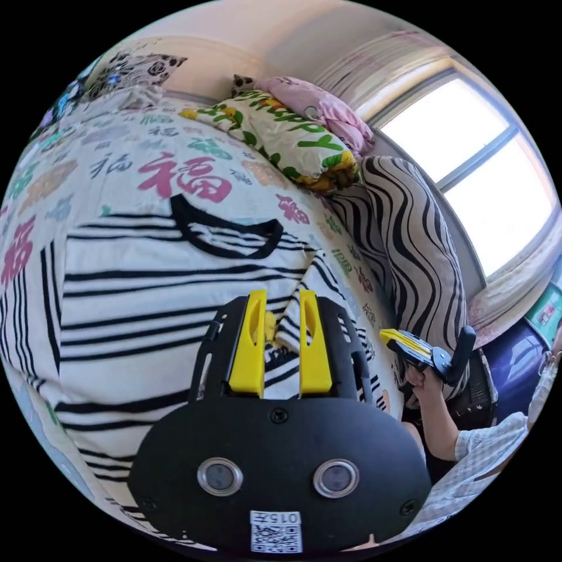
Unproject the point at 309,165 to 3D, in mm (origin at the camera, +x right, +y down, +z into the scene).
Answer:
(121, -596, 676)

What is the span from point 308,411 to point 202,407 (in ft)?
0.126

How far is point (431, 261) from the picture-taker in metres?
0.472

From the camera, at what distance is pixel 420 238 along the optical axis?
1.668 ft

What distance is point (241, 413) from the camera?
0.047 m

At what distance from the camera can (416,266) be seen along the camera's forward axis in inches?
20.64

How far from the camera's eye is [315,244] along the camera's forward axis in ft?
1.697

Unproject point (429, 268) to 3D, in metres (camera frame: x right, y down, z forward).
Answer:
(0.550, -0.070, 0.478)

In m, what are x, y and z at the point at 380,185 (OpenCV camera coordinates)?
(0.460, -0.486, 0.628)

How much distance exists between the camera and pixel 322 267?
41.2 cm

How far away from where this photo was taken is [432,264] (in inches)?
18.52

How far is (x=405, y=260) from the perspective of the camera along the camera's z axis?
564 millimetres
